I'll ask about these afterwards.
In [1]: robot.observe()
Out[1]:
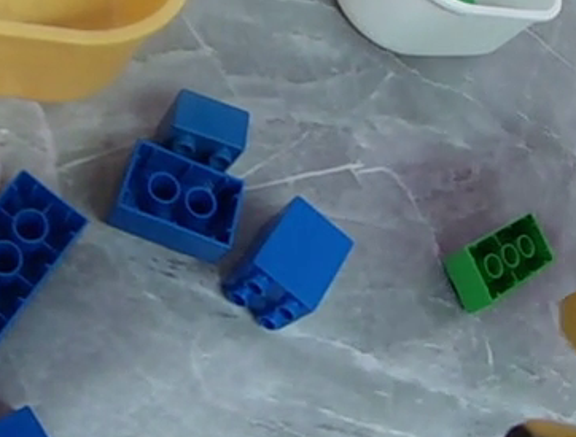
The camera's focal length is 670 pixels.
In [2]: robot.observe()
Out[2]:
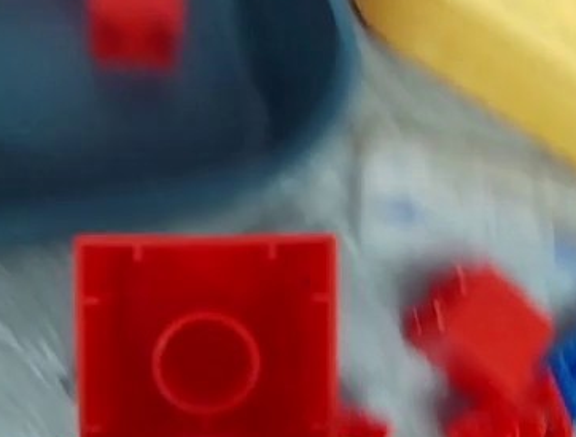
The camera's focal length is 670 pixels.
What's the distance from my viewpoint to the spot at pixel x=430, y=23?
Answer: Approx. 24.0 cm.
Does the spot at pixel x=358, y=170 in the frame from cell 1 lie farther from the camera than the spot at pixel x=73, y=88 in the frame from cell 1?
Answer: Yes.
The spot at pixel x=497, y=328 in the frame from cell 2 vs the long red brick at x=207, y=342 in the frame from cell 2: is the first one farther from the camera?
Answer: Yes.
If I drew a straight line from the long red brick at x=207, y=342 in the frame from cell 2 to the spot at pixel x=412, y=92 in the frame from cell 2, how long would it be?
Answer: Approx. 21.7 cm.
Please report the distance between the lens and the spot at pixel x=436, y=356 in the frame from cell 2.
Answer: Approx. 23.3 cm.
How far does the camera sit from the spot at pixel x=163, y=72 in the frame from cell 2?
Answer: Approx. 24.4 cm.
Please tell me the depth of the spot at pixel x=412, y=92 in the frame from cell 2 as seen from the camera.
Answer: Approx. 27.4 cm.
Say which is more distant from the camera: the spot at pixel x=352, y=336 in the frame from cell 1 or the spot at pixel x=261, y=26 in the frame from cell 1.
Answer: The spot at pixel x=261, y=26 in the frame from cell 1.
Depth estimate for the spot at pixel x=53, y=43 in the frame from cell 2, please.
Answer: Approx. 23.6 cm.
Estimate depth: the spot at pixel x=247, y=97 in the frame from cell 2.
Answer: Approx. 24.9 cm.
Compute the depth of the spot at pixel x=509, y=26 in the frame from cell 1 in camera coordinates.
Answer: Approx. 36.6 cm.
